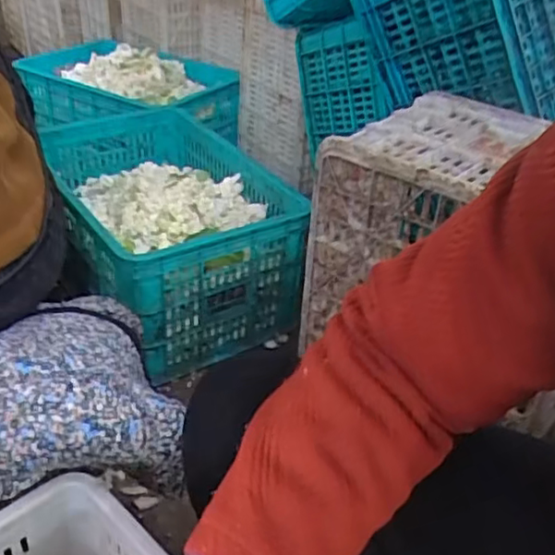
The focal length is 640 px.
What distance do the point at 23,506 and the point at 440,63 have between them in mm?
815

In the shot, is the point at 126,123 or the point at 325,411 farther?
the point at 126,123

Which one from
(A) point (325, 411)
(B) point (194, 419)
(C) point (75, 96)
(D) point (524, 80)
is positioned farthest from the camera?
(C) point (75, 96)

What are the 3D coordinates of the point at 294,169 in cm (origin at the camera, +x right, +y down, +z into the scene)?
(4.2, -27.1, 159.5)

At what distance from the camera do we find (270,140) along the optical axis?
161.4cm

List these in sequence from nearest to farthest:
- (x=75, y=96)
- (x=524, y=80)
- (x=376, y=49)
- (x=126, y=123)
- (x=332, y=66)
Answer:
(x=524, y=80), (x=376, y=49), (x=332, y=66), (x=126, y=123), (x=75, y=96)

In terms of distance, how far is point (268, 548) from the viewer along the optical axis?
0.928 feet

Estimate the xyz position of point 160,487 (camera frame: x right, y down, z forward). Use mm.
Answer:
(-146, 261, 797)

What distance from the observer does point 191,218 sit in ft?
3.729

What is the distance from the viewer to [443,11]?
35.46 inches

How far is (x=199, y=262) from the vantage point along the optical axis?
1006 millimetres

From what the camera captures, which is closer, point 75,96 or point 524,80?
point 524,80

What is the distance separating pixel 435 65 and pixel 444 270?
2.523ft

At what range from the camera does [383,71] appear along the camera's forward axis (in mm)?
1064

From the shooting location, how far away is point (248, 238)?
3.383ft

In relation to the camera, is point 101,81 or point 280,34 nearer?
point 280,34

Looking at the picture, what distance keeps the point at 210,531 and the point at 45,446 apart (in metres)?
0.279

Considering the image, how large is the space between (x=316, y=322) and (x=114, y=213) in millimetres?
469

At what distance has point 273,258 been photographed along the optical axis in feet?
3.636

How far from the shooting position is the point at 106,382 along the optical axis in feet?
1.869

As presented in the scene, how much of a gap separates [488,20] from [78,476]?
76.0 cm

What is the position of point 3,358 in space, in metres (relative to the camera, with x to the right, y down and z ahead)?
(-0.245, 0.073, 0.568)

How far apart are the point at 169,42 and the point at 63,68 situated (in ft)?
1.087
